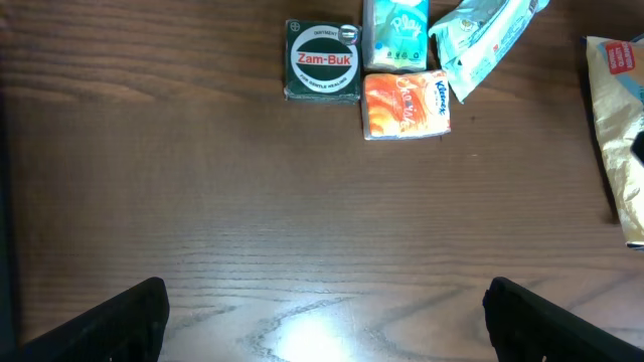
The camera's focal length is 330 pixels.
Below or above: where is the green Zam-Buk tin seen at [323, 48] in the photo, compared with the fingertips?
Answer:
above
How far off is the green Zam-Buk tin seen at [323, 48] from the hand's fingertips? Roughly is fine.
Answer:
about 9in
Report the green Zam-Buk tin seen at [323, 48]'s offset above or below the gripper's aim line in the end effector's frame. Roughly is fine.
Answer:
2in up
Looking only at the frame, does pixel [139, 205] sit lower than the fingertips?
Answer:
no
